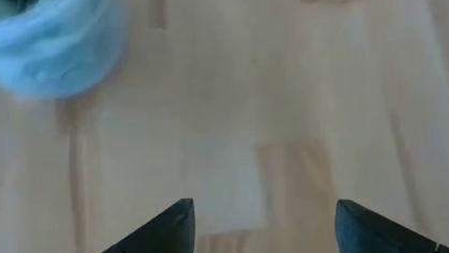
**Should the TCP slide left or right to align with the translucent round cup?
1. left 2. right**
1

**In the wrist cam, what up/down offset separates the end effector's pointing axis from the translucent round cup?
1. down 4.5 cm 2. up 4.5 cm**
2

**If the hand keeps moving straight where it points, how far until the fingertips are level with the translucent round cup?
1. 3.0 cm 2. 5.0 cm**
2

